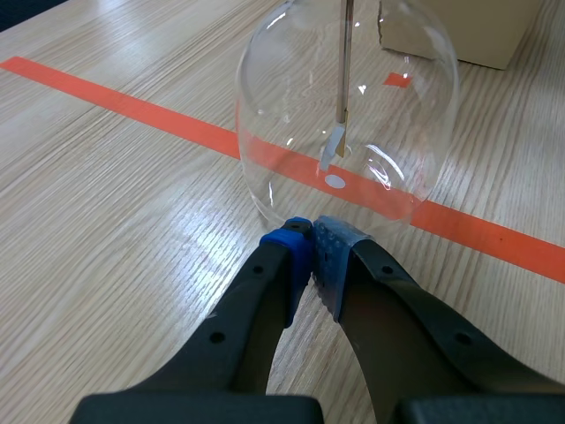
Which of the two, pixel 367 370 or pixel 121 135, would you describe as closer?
pixel 367 370

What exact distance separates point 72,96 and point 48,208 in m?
0.117

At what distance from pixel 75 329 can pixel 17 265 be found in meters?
0.055

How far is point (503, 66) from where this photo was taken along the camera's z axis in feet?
0.827

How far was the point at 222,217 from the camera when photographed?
7.31 inches

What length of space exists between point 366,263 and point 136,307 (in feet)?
0.353

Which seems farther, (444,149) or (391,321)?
(444,149)

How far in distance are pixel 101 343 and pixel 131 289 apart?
2.6 cm

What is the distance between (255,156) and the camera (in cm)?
20.8

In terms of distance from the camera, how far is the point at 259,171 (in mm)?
201

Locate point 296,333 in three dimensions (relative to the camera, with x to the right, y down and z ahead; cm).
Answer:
(0.5, 4.8, 14.6)

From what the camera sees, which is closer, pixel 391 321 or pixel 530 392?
pixel 530 392

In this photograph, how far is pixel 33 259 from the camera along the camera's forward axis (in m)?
0.176

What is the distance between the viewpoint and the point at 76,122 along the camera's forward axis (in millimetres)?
246

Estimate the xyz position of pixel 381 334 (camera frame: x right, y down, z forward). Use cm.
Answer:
(2.9, 3.5, 10.5)

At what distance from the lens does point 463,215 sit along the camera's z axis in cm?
17.8

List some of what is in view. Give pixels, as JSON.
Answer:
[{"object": "flask", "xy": [266, 132]}, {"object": "small foil leaf", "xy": [339, 132]}]

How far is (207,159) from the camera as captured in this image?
21.4 centimetres
